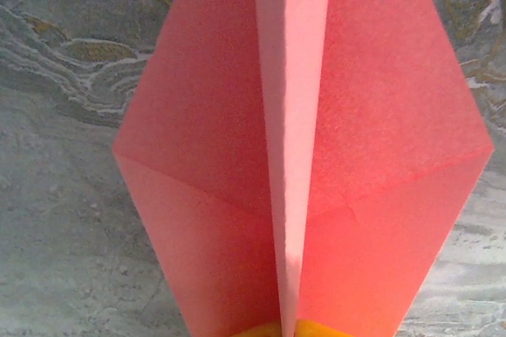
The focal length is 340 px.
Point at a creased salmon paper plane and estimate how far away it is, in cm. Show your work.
Pixel: (330, 211)
Opposite edges: (124, 177), (478, 177)
Size in the image = 478 − 124 = 354 px
Actual size ≈ 8.8 cm
Depth = focal length × actual size / size in the image = 340 × 8.8 / 354 = 8.5 cm
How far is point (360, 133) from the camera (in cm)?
8.1
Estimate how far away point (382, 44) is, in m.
0.078
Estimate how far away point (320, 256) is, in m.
0.088
